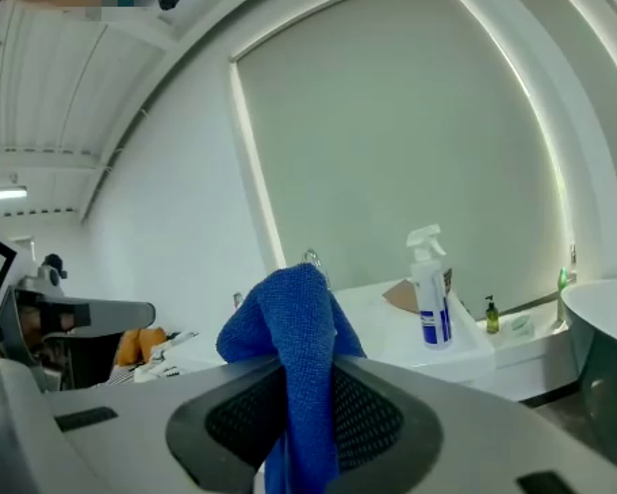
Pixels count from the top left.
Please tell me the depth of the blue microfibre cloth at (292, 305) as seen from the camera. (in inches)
About 3.7 inches from the camera.
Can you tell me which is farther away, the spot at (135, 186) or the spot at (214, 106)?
I think the spot at (135, 186).
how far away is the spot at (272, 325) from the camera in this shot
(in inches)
Approximately 3.8 inches.
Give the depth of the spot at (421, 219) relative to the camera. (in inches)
About 34.8 inches from the camera.
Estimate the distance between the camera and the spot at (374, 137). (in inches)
I'd say 36.1 inches.
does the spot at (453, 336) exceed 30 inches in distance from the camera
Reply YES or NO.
NO
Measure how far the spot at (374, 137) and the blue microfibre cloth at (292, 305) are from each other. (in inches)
41.5 inches or so.
